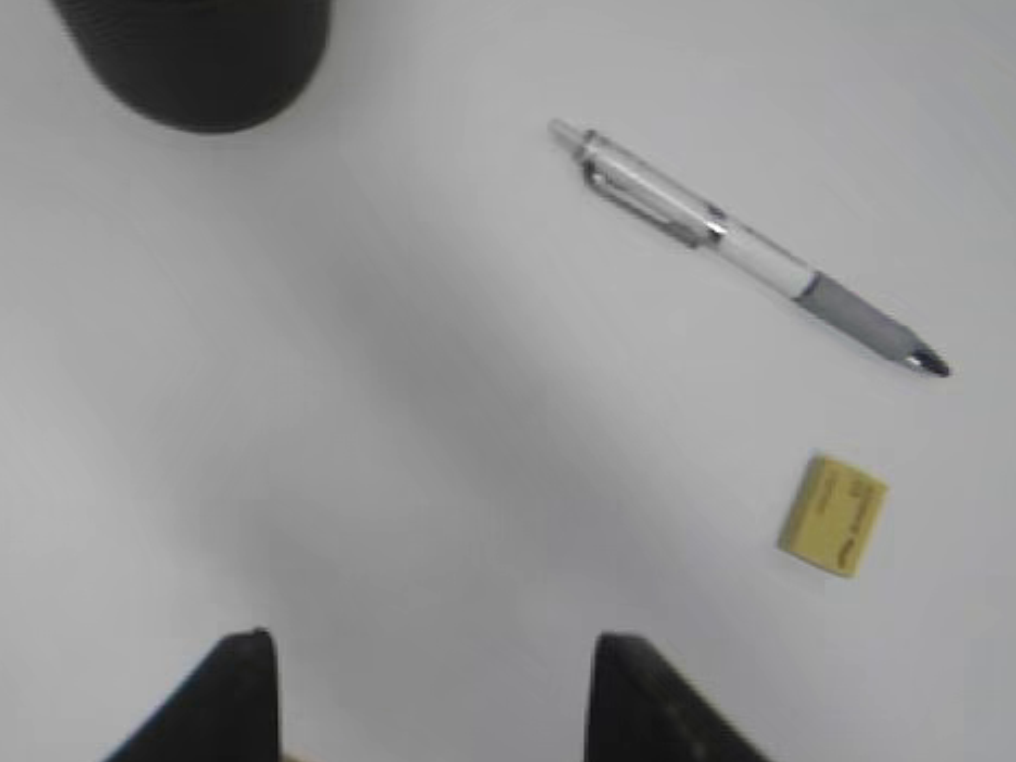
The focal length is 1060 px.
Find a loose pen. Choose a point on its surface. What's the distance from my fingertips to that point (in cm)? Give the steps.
Where the fingertips would meet: pixel (432, 741), depth ~ 12.0 cm
Loose pen: pixel (754, 259), depth ~ 33.6 cm
Forward = object depth - fingertip depth = 33.6 - 12.0 = 21.6 cm
Right of the fingertips ~ 10.6 cm
Down from the fingertips ~ -8.8 cm
Total distance = sqrt(forward**2 + right**2 + down**2) = sqrt(21.6**2 + 10.6**2 + (-8.8)**2) = 25.6 cm
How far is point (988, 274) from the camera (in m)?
0.345
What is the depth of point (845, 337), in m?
0.340
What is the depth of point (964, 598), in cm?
34.4
